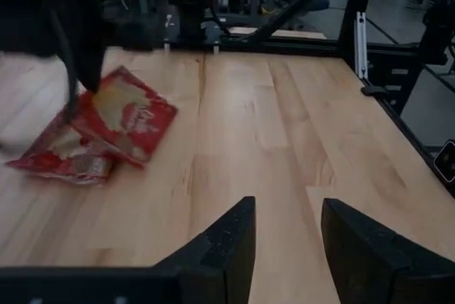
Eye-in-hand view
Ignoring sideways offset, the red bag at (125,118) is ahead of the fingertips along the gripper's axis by 0.270 meters.
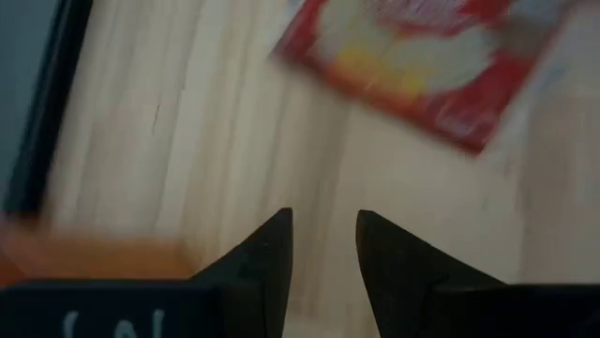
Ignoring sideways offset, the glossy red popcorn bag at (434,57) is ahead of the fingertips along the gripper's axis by 0.116 meters.
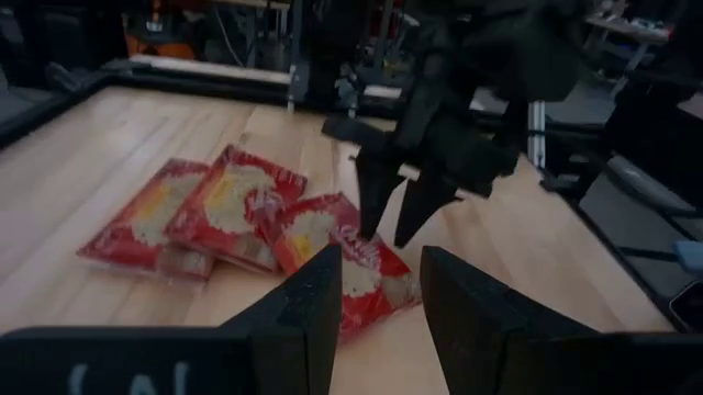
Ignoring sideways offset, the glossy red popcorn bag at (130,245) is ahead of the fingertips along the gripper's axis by 0.179 meters.
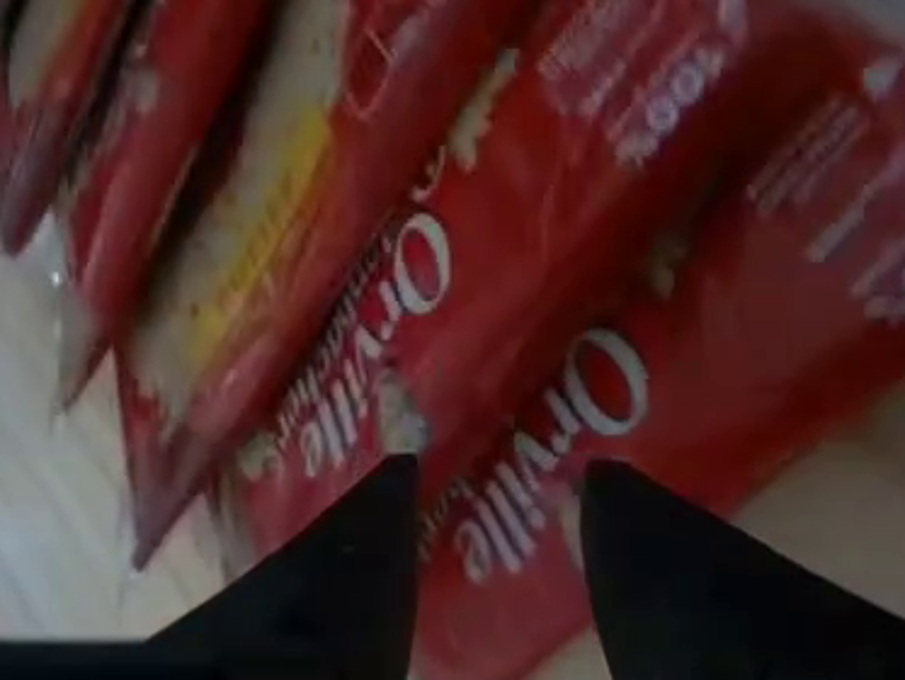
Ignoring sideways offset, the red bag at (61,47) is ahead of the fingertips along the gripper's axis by 0.097 meters.
